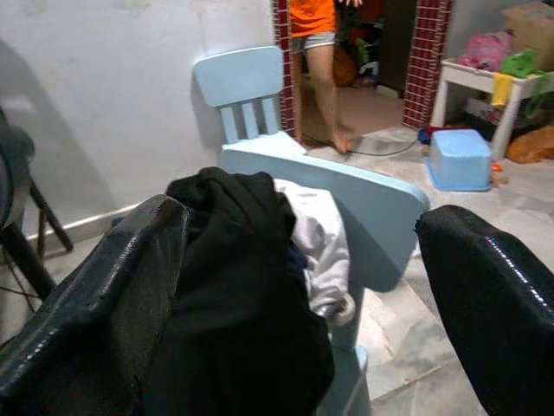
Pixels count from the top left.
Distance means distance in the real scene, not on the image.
[INFO] line length the spot at (195,371) to the spot at (253,111): 1.33 m
[INFO] farther target (the spot at (288,292), the spot at (18,209)): the spot at (18,209)
[INFO] distance the spot at (225,345) to the spot at (18,209): 0.47 m
[INFO] the spot at (325,289) depth: 0.40 m
[INFO] the spot at (289,277) camera depth: 0.31 m
[INFO] estimated 3D distance, the spot at (288,292) to the spot at (325,289): 0.11 m
[INFO] depth reading for the spot at (225,345): 0.29 m
[INFO] measured depth of the spot at (195,371): 0.28 m
